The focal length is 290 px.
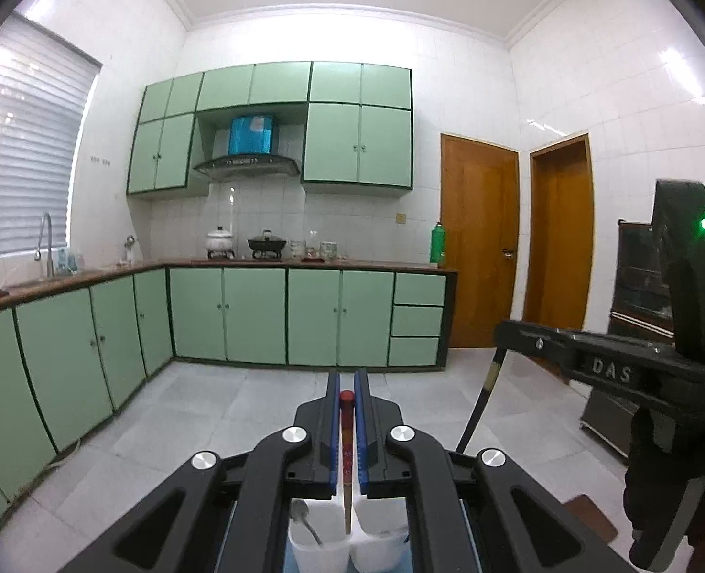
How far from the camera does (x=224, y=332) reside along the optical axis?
6.440ft

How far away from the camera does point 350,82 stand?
1831mm

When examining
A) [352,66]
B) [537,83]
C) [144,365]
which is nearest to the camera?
[144,365]

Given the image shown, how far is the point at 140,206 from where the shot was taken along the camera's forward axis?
2.066 meters

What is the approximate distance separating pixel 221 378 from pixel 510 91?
3.877 meters

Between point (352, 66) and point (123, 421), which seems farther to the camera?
point (352, 66)

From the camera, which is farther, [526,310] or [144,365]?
[526,310]

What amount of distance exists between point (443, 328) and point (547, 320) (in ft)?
4.042

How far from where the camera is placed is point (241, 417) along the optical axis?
139.1cm

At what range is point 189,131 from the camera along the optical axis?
5.909 feet

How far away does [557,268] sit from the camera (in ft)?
7.307

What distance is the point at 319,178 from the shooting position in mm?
1940

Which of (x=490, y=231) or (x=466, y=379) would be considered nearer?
(x=466, y=379)

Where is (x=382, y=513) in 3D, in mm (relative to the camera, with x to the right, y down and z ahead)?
(39, 279, 282)

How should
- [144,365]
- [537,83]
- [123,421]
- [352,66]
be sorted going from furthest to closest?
[537,83] > [352,66] > [144,365] > [123,421]

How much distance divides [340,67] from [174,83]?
4.669 feet

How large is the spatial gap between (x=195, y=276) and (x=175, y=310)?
0.324m

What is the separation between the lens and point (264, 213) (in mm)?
2371

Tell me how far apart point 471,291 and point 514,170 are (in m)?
1.337

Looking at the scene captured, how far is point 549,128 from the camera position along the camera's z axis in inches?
78.68

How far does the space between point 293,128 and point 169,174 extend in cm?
112.2

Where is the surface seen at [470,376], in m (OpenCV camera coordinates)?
(0.907, 0.681, 2.037)

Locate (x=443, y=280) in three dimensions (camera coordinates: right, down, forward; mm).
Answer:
(644, -47, 2000)
